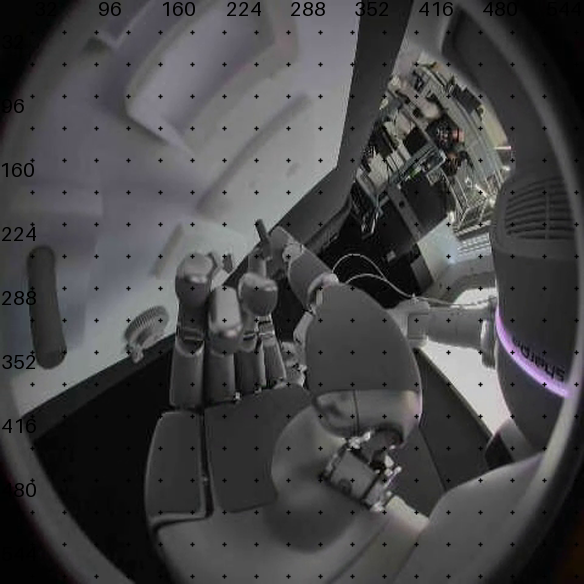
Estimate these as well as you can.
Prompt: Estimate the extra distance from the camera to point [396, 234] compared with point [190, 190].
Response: roughly 888 millimetres

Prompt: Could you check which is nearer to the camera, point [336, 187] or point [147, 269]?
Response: point [147, 269]

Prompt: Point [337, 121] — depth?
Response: roughly 131 millimetres

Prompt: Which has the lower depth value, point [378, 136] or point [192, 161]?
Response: point [192, 161]

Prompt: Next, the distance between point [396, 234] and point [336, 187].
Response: roughly 925 millimetres

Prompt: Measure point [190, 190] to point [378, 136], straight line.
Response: roughly 1292 millimetres

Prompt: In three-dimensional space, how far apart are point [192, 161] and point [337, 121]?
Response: roughly 145 millimetres

